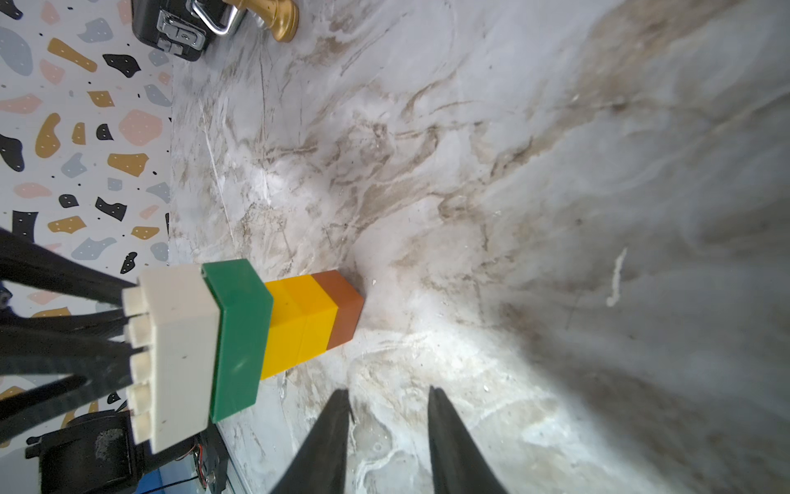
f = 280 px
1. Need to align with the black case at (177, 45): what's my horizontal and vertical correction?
24.6 centimeters to the left, then 13.8 centimeters up
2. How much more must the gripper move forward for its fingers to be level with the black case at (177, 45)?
About 31.3 centimeters
